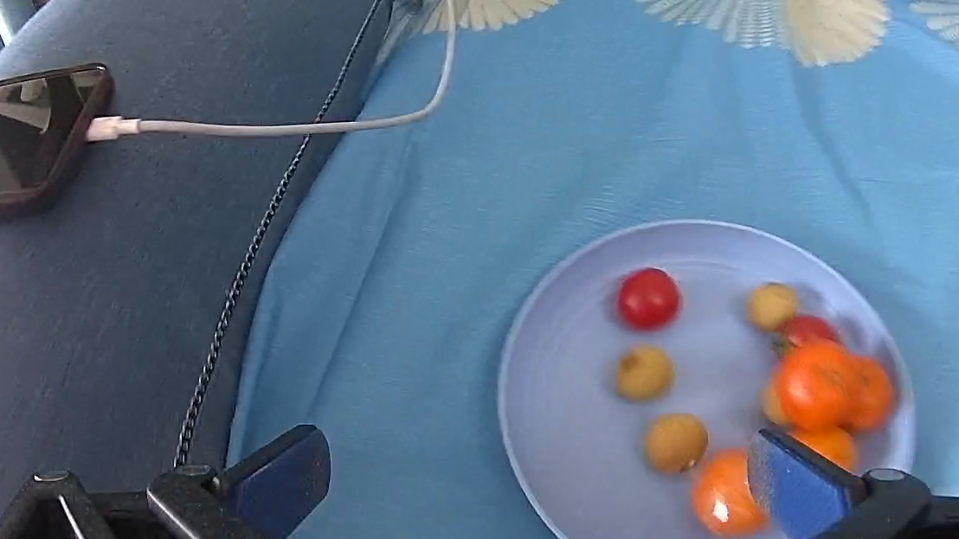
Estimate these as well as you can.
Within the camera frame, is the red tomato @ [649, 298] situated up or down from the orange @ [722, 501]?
up
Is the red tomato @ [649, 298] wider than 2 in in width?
no
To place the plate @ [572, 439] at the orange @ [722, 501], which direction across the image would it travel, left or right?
right
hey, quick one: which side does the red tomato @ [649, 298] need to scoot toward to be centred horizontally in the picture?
left
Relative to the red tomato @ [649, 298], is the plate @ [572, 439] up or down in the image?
down
